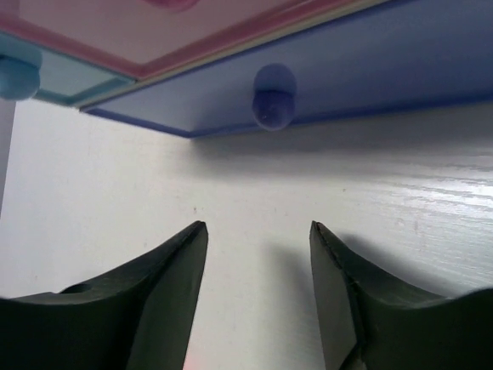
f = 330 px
How much do the fingers need to go left or right to get in line with the light blue drawer at 70,82 (centimeters)? Return JSON. Positive means right. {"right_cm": -8.5}
How far does the pink drawer at 99,25 sit from the gripper fingertips (centimeters)? Return JSON. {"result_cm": 9.6}
Tell me whether the jaws would still fall short of the light blue drawer at 70,82 once pushed 9 cm along their axis. Return JSON. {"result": false}
